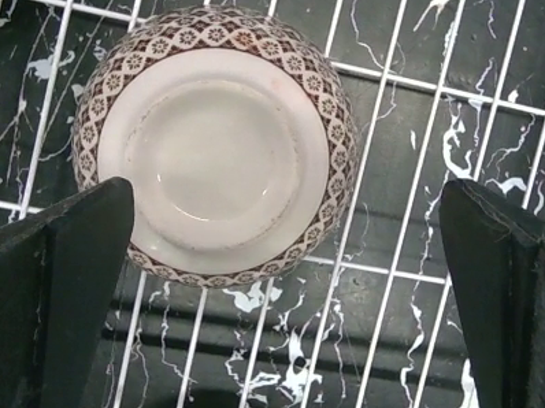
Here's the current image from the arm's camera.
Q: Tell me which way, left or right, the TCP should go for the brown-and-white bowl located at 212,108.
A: left
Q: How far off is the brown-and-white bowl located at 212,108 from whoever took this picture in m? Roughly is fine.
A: 0.16
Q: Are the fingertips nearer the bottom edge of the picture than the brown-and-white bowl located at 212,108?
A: yes
